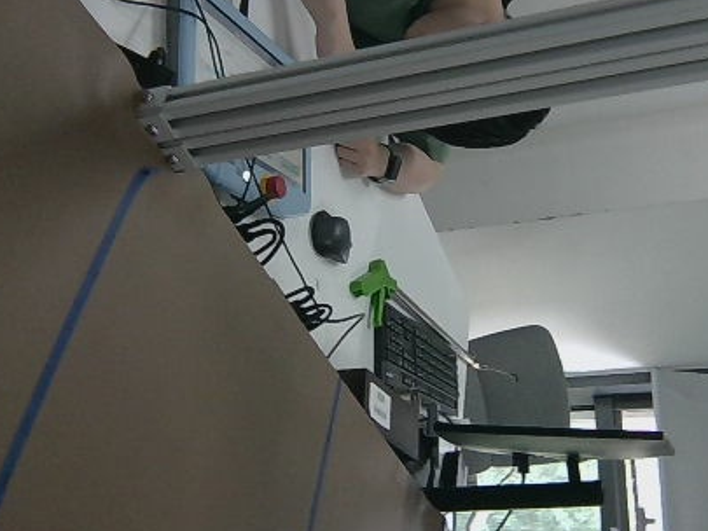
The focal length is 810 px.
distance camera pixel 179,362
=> Roughly 67.6 centimetres.
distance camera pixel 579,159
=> Roughly 256.2 centimetres.
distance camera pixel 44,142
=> Roughly 56.0 centimetres.
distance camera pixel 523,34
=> Roughly 53.8 centimetres.
